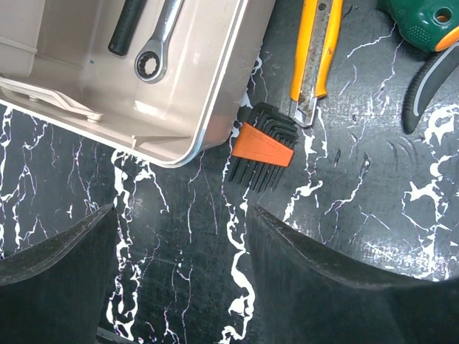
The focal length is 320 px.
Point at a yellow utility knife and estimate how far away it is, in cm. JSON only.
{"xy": [321, 11], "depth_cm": 25.0}
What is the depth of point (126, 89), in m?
0.341
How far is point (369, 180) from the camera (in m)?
0.255
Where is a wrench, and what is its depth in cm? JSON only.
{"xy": [154, 51], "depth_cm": 31.3}
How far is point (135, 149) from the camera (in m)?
0.218
